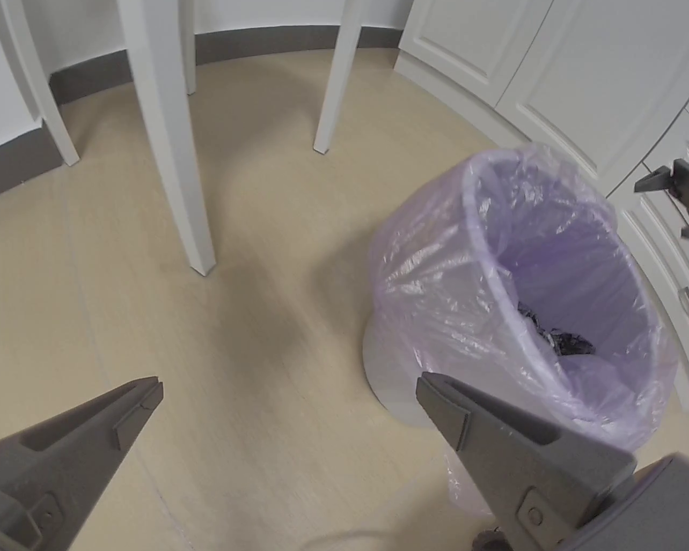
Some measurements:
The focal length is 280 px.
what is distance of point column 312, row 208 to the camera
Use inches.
17.3 in.

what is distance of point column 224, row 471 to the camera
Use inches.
9.5 in.

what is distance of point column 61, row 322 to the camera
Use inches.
9.2 in.

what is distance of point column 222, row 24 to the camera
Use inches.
21.0 in.

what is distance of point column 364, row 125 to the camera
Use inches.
23.9 in.

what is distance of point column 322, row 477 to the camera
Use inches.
10.7 in.

